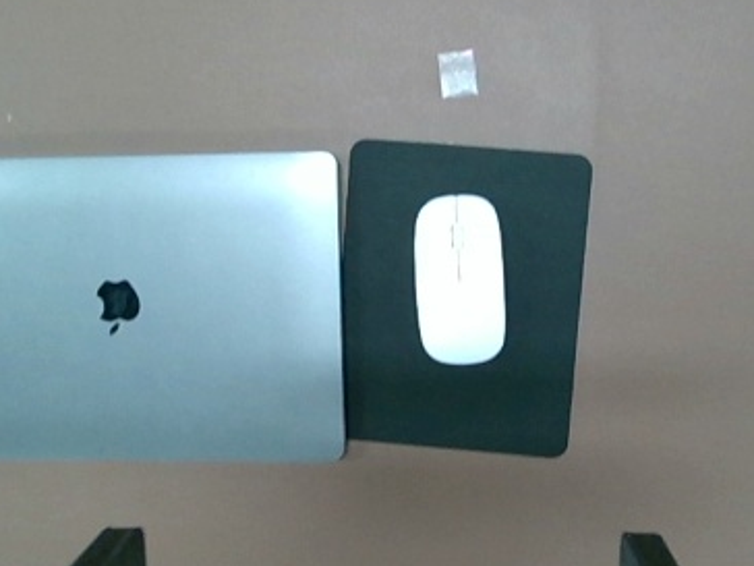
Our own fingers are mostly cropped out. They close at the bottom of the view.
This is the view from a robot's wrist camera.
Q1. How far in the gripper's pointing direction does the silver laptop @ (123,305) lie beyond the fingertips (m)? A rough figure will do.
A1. 0.38 meters

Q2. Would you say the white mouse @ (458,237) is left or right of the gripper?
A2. right

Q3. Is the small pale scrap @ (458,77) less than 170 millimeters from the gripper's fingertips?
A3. no

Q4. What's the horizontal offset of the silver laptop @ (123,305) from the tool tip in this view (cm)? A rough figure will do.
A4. 20 centimeters left

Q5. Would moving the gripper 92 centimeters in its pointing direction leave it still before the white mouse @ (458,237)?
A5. no

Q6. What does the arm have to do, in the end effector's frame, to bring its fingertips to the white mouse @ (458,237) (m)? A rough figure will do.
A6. 0.03 meters right; 0.04 meters up; 0.38 meters forward

